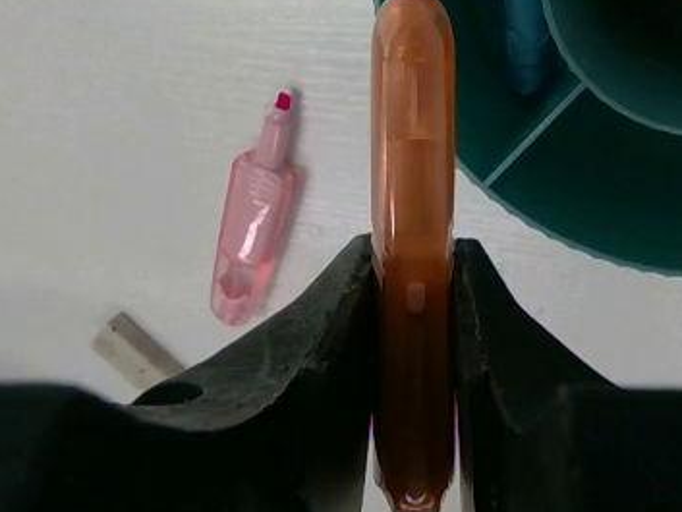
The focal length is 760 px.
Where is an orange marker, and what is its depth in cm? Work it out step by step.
Location: (412, 85)
Edge pixels: (373, 252), (453, 252)
Size in the image = 453 - 373 = 80 px
Actual size ≈ 1.2 cm
Depth = focal length * actual size / size in the image = 760 * 1.2 / 80 = 11.4 cm
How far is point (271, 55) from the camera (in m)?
0.293
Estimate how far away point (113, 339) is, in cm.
36.3
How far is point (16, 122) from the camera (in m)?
0.343
